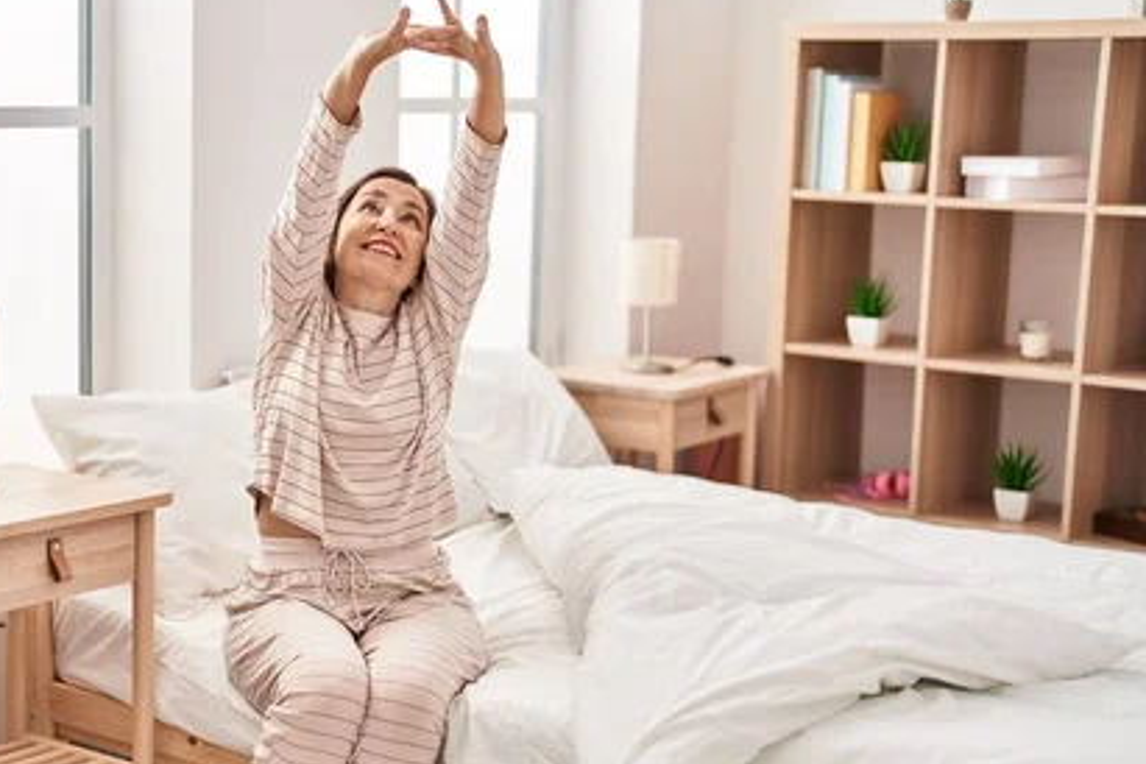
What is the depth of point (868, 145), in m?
4.637
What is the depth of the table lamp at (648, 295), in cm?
460.2
